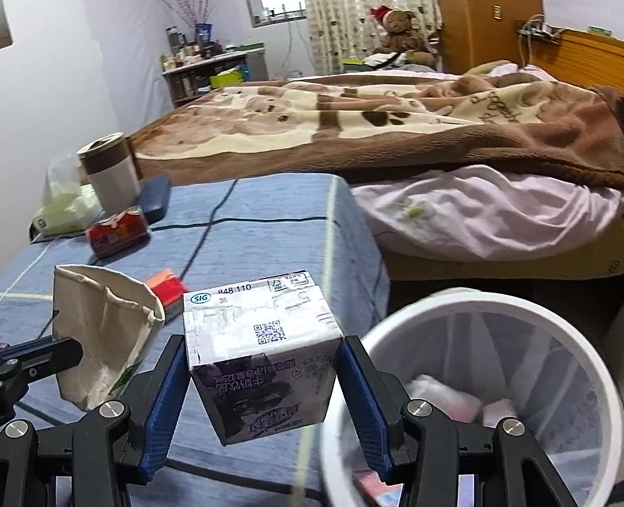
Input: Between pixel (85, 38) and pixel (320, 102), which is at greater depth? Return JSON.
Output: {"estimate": "pixel (85, 38)"}
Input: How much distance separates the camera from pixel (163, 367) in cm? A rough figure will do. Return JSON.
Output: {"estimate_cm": 9}
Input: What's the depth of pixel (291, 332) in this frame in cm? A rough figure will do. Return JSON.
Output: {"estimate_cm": 11}
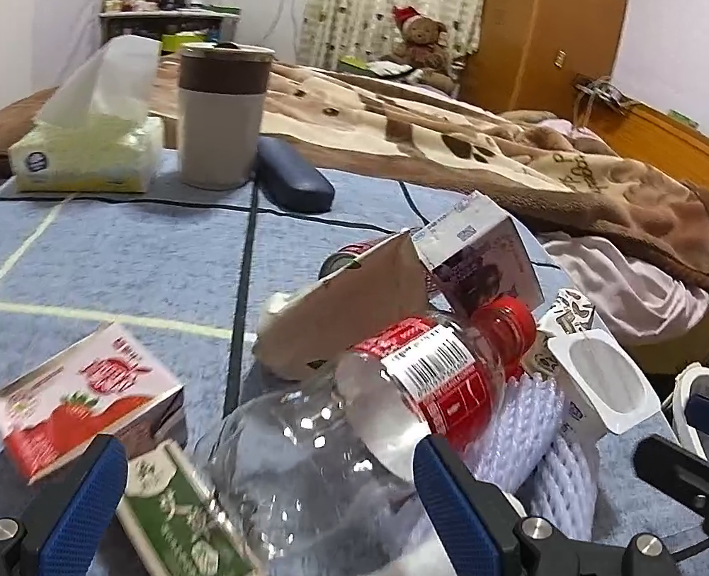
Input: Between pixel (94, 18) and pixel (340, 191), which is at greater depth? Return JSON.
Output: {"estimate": "pixel (94, 18)"}
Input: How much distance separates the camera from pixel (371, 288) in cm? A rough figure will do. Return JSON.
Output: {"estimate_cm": 21}
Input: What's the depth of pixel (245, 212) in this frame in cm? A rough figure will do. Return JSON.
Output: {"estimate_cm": 36}
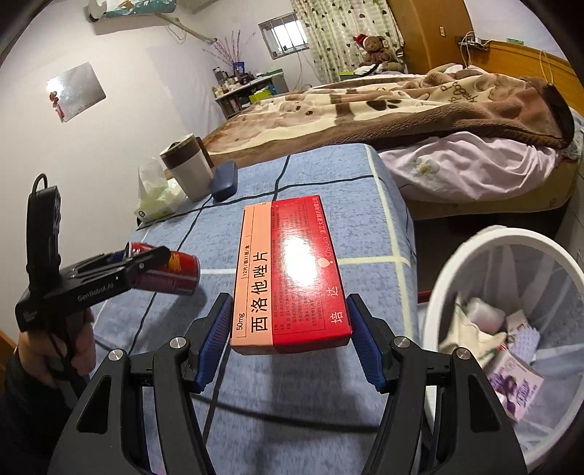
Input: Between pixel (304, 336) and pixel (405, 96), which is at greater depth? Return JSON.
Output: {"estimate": "pixel (405, 96)"}
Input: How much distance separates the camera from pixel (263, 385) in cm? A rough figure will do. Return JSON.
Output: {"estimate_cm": 16}
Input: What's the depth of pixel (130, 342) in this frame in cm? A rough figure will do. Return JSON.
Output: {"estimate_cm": 24}
